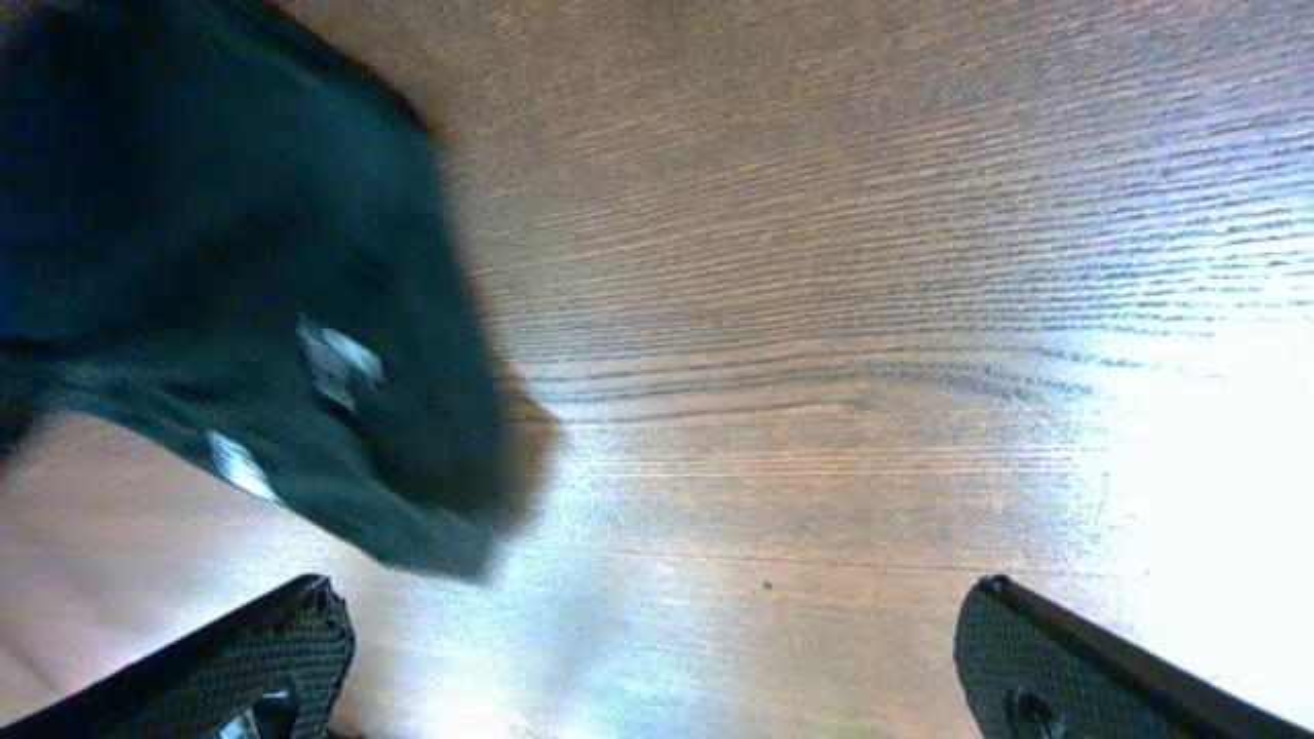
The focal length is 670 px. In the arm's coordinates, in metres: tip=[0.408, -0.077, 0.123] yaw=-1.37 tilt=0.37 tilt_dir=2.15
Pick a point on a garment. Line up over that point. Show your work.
Garment: pixel (226, 267)
Going straight down, the gripper lands at: (801, 263)
Error right in the image ~ -0.233 m
Error up in the image ~ -0.032 m
Image right, in the arm's axes = (cos(yaw), sin(yaw)) = (cos(-1.37), sin(-1.37)) = (0.199, -0.980)
Image up, in the arm's axes = (-sin(yaw), cos(yaw)) = (0.980, 0.199)
Move = error right * image right + error up * image up = -0.233 * (0.199, -0.980) + (-0.032) * (0.980, 0.199) = (-0.078, 0.222) m
Goal = tip + move = (0.408, -0.077) + (-0.078, 0.222) = (0.330, 0.145) m
Distance to move = sqrt((-0.078)**2 + 0.222**2) = 0.235 m
Already lined up (within 0.02 m)? 0.235 >= 0.02, so no
